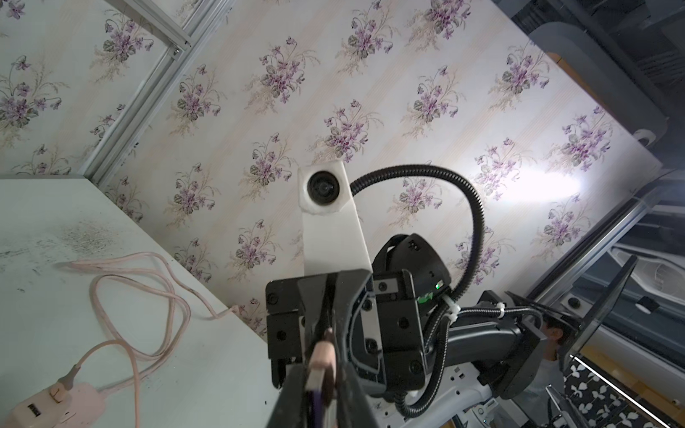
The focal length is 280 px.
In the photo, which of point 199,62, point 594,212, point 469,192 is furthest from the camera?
point 594,212

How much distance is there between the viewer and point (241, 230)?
2.429ft

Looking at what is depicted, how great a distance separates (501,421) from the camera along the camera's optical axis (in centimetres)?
76.3

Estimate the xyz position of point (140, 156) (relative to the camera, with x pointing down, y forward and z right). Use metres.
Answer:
(-0.141, 0.706, -0.529)

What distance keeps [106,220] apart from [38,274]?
213mm

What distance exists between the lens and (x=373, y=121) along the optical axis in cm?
72.2

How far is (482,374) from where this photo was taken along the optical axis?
1.402ft

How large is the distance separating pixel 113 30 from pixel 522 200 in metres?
0.97

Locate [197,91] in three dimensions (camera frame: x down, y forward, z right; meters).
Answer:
(-0.290, 0.692, -0.368)

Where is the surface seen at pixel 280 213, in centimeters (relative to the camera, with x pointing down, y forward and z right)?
(-0.1, 74.1, -16.6)

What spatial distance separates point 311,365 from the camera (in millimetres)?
92

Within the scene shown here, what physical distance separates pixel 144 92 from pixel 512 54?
897mm

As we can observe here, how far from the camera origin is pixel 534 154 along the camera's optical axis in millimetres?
739

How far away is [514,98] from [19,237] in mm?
1023

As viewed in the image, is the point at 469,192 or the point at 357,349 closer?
the point at 357,349

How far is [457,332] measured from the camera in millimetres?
350

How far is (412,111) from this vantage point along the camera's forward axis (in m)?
0.72

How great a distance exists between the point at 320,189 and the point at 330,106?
56.5 centimetres

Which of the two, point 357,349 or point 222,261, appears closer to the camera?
point 357,349

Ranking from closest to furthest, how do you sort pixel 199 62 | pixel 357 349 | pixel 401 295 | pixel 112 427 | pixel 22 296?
1. pixel 357 349
2. pixel 401 295
3. pixel 112 427
4. pixel 22 296
5. pixel 199 62

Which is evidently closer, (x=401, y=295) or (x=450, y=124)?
(x=401, y=295)

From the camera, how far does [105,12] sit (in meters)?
0.49

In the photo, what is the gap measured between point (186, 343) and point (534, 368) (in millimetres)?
558
